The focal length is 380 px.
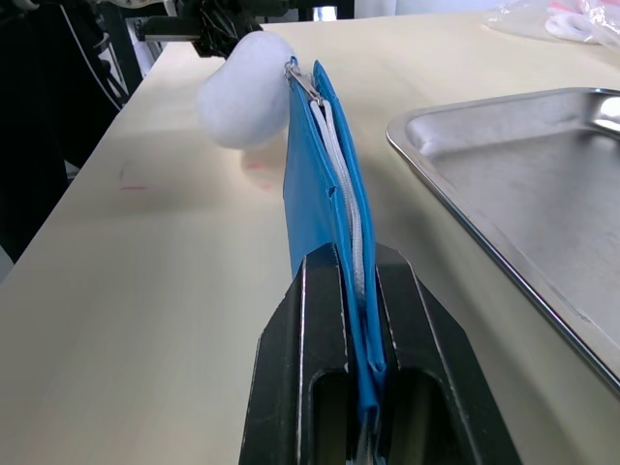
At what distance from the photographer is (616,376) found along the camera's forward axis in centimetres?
12.2

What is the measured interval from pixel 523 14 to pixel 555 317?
585mm

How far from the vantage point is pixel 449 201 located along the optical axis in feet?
0.648

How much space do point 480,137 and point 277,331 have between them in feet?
0.863

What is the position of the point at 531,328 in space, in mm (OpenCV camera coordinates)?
(88, 40, 150)

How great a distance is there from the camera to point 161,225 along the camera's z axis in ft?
0.702

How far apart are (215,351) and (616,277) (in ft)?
0.595

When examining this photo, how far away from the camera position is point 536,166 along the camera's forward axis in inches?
9.99

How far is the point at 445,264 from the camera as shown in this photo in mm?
180

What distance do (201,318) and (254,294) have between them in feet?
0.080

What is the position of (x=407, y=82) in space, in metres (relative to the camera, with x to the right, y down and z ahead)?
(0.101, -0.152, 0.390)

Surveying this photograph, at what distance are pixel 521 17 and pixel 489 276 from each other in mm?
554

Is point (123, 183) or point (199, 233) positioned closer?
point (199, 233)

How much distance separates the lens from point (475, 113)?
0.273 metres

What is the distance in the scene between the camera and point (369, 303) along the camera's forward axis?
67mm

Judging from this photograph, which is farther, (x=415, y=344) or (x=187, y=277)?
(x=187, y=277)

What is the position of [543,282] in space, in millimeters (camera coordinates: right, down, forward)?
(95, 21, 152)

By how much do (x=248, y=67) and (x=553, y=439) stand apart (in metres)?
0.198

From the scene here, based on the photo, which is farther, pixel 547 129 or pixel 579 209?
pixel 547 129

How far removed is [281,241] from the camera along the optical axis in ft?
0.650

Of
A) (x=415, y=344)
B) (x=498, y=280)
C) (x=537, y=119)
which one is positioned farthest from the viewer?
(x=537, y=119)

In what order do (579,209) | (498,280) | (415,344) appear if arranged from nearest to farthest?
(415,344) → (498,280) → (579,209)

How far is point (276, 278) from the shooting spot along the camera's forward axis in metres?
0.177
